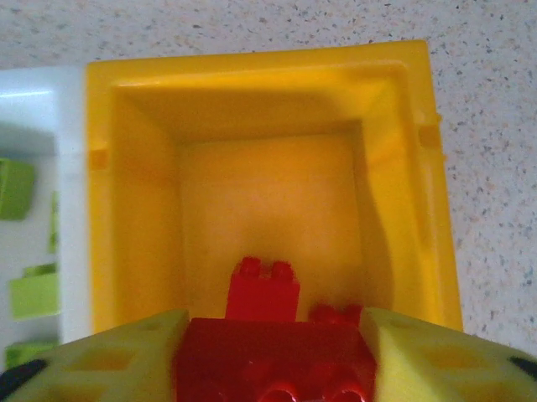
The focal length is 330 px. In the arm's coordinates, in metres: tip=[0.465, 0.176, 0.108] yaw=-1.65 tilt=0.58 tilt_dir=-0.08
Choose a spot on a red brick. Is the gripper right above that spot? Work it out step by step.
Red brick: pixel (273, 360)
Going straight down, the gripper lands at: (274, 326)
Error right in the picture: about -0.001 m
Error up in the picture: about -0.002 m
Picture right, in the arm's axes = (cos(yaw), sin(yaw)) = (cos(-1.65), sin(-1.65)) = (-0.079, -0.997)
Picture up, in the arm's axes = (-sin(yaw), cos(yaw)) = (0.997, -0.079)
Move = error right * picture right + error up * picture up = -0.001 * (-0.079, -0.997) + (-0.002) * (0.997, -0.079) = (-0.002, 0.001) m
New position = tip + move = (0.465, 0.176) + (-0.002, 0.001) = (0.463, 0.177) m
Distance to move = sqrt((-0.002)^2 + 0.001^2) = 0.002 m
Lined up (within 0.02 m)? 0.002 < 0.02, so yes
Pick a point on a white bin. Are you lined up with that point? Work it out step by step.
White bin: pixel (33, 100)
Going straight down, the gripper lands at: (274, 326)
Error right in the picture: about -0.086 m
Error up in the picture: about 0.076 m
Picture right, in the arm's axes = (cos(yaw), sin(yaw)) = (cos(-1.65), sin(-1.65)) = (-0.079, -0.997)
Picture up, in the arm's axes = (-sin(yaw), cos(yaw)) = (0.997, -0.079)
Move = error right * picture right + error up * picture up = -0.086 * (-0.079, -0.997) + 0.076 * (0.997, -0.079) = (0.083, 0.080) m
New position = tip + move = (0.465, 0.176) + (0.083, 0.080) = (0.548, 0.256) m
Distance to move = sqrt(0.083^2 + 0.080^2) = 0.115 m
Lined up (within 0.02 m)? 0.115 >= 0.02, so no
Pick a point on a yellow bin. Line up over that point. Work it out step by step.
Yellow bin: pixel (403, 167)
Going straight down, the gripper lands at: (274, 326)
Error right in the picture: about 0.047 m
Error up in the picture: about 0.051 m
Picture right, in the arm's axes = (cos(yaw), sin(yaw)) = (cos(-1.65), sin(-1.65)) = (-0.079, -0.997)
Picture up, in the arm's axes = (-sin(yaw), cos(yaw)) = (0.997, -0.079)
Move = error right * picture right + error up * picture up = 0.047 * (-0.079, -0.997) + 0.051 * (0.997, -0.079) = (0.047, -0.051) m
New position = tip + move = (0.465, 0.176) + (0.047, -0.051) = (0.512, 0.125) m
Distance to move = sqrt(0.047^2 + (-0.051)^2) = 0.069 m
Lined up to begin with (within 0.02 m)? 0.069 >= 0.02, so no
